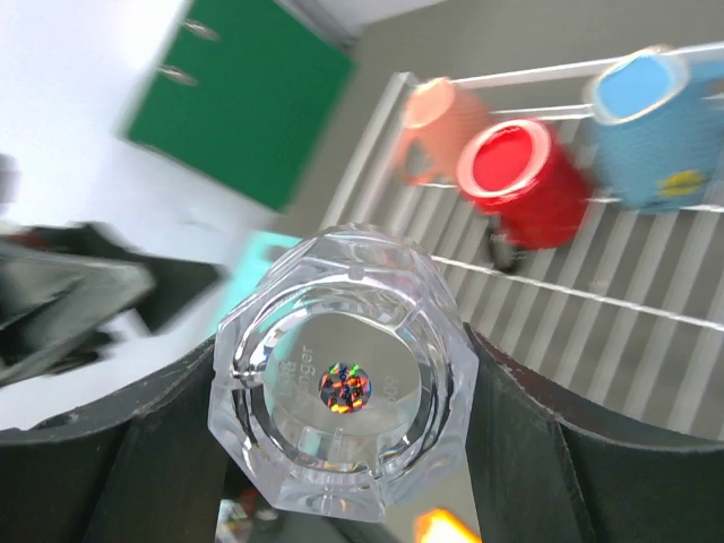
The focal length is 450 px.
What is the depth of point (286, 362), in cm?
10.9
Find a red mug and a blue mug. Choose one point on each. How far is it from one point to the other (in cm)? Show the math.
Red mug: at (518, 175), depth ≈ 33.7 cm
Blue mug: at (657, 130), depth ≈ 27.4 cm
Offset across the image ≈ 6.7 cm
Depth offset = 33.7 − 27.4 = 6.3 cm
Distance = √(offset across the image² + depth offset²) = √(6.7² + 6.3²) = 9.2 cm
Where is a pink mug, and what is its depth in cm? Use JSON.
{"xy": [444, 115], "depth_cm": 39.2}
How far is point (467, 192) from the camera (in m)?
0.364
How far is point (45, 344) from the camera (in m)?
0.222
